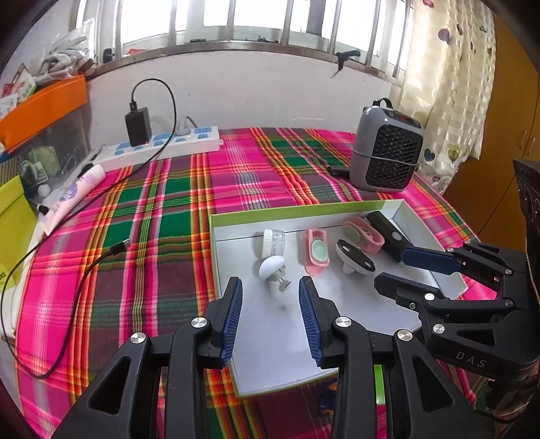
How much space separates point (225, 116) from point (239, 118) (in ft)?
0.12

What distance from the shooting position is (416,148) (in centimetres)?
23.6

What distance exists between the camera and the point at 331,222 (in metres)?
0.22

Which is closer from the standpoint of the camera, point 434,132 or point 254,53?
point 254,53

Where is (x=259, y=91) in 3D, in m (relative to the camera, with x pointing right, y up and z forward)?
(-0.026, 0.348, 0.442)

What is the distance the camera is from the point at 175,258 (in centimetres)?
18.3

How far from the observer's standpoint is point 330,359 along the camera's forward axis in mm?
65

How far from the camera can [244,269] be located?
7.21 inches

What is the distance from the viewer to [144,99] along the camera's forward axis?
1.184 feet

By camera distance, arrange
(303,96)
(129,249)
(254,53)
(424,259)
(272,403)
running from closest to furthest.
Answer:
1. (272,403)
2. (424,259)
3. (129,249)
4. (254,53)
5. (303,96)

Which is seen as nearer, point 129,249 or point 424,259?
point 424,259

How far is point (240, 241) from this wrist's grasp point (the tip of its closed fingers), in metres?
0.08

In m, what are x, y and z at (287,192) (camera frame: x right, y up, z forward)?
(0.023, 0.049, 0.272)

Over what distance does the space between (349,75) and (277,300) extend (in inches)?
24.45

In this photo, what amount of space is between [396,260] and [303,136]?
351 mm

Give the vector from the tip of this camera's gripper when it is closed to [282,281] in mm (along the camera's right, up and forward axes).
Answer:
(12, -10, 46)

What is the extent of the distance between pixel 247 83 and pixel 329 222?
421 millimetres

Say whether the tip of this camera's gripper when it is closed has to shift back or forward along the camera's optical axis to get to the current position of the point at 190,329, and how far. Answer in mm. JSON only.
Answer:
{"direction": "back", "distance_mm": 58}

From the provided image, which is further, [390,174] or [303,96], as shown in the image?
[303,96]

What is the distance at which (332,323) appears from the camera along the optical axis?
0.255ft

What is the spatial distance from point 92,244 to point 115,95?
1.335 ft

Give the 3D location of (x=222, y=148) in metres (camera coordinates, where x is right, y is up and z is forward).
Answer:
(-0.087, 0.149, 0.356)

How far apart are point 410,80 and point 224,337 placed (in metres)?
0.79

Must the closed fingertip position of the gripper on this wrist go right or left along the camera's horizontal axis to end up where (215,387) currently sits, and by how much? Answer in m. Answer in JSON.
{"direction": "left", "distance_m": 0.038}

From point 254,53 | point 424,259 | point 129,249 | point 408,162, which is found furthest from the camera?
point 254,53

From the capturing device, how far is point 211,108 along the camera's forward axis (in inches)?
17.23

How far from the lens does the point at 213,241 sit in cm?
17.3
